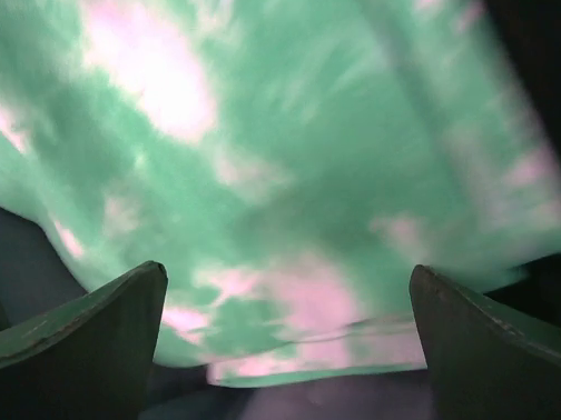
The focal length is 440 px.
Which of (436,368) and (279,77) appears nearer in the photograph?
(436,368)

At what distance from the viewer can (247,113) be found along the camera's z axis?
0.16 meters

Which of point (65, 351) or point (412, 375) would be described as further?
point (412, 375)

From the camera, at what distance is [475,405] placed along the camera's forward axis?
0.318 feet

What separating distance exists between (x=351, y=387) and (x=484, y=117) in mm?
124

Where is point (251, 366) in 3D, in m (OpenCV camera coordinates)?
(-0.015, 0.077, 0.213)

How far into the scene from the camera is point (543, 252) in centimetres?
14.3

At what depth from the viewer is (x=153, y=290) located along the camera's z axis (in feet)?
0.45

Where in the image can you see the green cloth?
(243, 149)

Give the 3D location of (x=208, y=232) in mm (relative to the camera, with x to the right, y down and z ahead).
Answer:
(-32, 10, 195)

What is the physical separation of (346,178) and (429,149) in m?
0.03

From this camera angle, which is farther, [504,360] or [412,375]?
[412,375]

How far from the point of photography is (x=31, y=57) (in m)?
0.18

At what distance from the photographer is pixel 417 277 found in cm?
14.3

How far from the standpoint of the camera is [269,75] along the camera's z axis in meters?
0.15

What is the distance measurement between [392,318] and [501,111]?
0.284 feet

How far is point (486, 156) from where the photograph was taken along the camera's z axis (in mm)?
141

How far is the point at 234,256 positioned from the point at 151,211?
4.2cm
